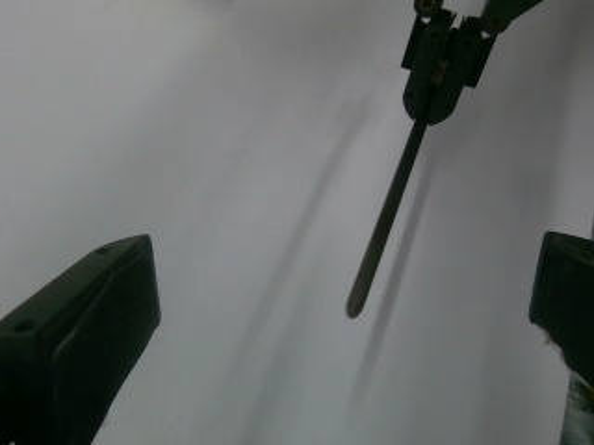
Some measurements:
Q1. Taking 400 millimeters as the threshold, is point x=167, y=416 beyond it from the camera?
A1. No

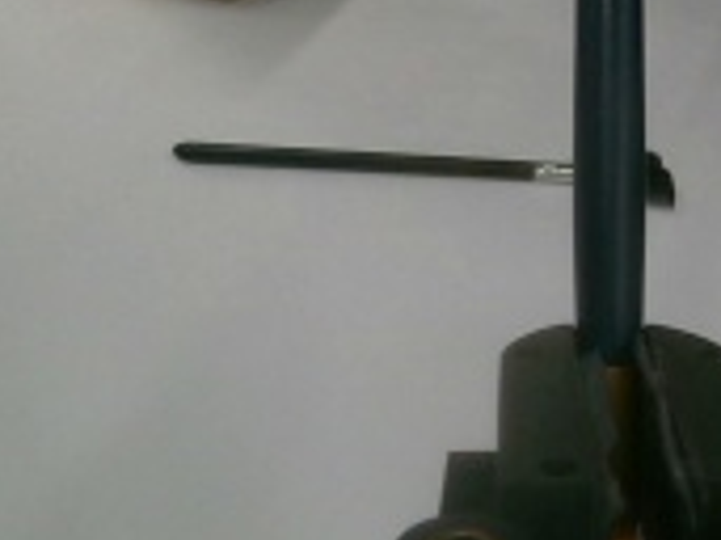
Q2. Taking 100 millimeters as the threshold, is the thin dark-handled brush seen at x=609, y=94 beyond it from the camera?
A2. No

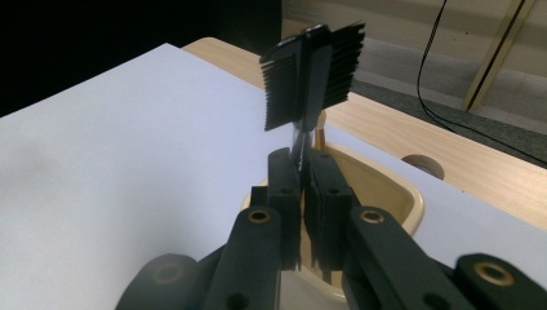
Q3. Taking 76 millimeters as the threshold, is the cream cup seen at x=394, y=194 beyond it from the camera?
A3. Yes

